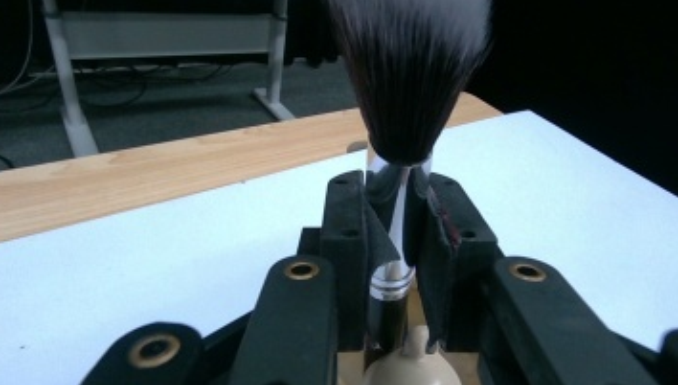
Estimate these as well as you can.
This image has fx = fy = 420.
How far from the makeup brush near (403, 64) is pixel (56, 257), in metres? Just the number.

0.244

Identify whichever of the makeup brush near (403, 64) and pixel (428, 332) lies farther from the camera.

pixel (428, 332)

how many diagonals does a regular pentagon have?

a regular pentagon has five diagonals.

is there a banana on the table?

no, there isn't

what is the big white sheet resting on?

the white sheet is on top of a wooden table.

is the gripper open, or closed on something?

closed on something

